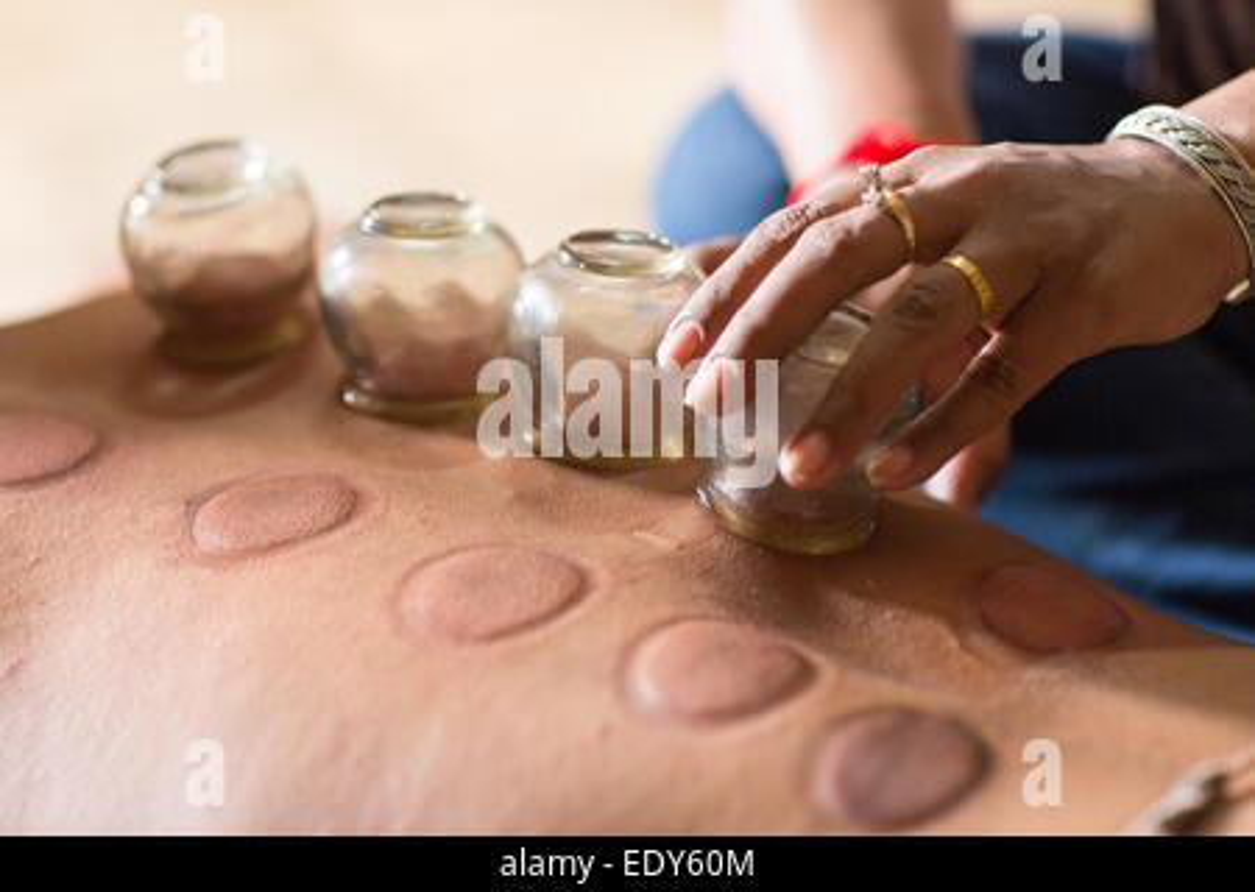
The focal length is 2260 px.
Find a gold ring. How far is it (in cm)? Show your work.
Position in the image: (891, 204)
Edge pixels: (865, 168), (913, 260)
Size in the image = √((913 - 865)² + (260 - 168)²) = 104 px
True size ≈ 2.4 cm
Distance from the camera = focal length · true size / size in the image = 2260 · 2.4 / 104 = 52.2 cm
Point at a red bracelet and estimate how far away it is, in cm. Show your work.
Position in the image: (865, 154)
Edge pixels: (790, 190), (935, 140)
Size in the image = √((935 - 790)² + (190 - 140)²) = 153 px
True size ≈ 4.3 cm
Distance from the camera = focal length · true size / size in the image = 2260 · 4.3 / 153 = 63.5 cm
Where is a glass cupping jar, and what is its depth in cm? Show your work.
Position in the image: (776, 497)
Edge pixels: (776, 547), (852, 308)
Size in the image = √((852 - 776)² + (547 - 308)²) = 251 px
True size ≈ 6.0 cm
Distance from the camera = focal length · true size / size in the image = 2260 · 6.0 / 251 = 54.0 cm
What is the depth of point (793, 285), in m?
0.511
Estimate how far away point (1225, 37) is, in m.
0.746
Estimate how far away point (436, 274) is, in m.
0.587
